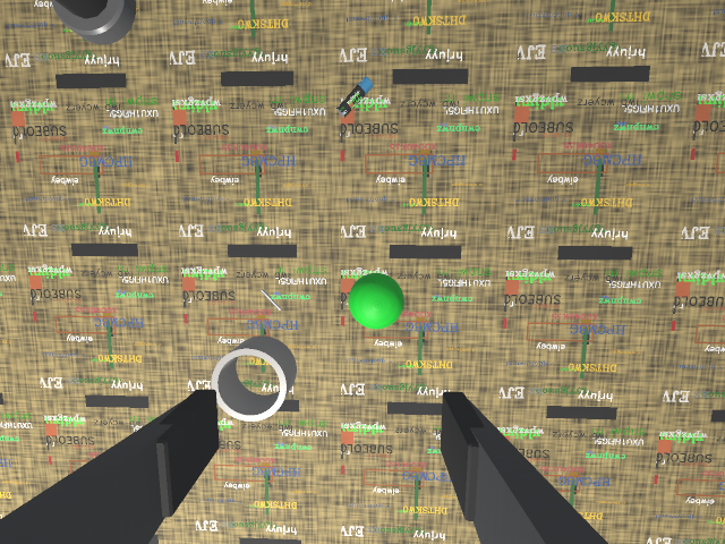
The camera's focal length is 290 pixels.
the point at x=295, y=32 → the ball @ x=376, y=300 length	0.339 m.
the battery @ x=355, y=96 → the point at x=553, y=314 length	0.368 m.
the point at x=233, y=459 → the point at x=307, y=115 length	0.477 m.
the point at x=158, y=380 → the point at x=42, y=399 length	0.173 m.
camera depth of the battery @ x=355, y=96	0.349 m.
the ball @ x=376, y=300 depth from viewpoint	0.319 m.
